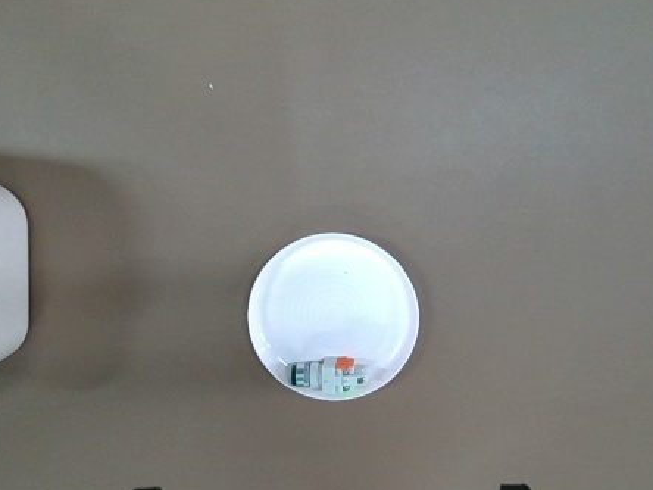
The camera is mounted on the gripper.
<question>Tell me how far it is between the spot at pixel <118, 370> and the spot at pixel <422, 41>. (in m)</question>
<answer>Roughly 0.490 meters.</answer>
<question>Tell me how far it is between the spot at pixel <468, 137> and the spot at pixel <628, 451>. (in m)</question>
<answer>Roughly 0.399 meters.</answer>
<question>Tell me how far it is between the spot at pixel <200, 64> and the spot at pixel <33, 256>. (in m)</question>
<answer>Roughly 0.283 meters.</answer>
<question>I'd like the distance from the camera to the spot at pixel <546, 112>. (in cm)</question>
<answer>The camera is 58.2 centimeters from the spot at pixel <546, 112>.</answer>
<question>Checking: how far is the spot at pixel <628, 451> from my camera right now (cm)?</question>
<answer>Approximately 60.8 centimeters.</answer>
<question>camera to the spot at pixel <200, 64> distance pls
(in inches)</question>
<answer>Depth: 24.2 inches.</answer>
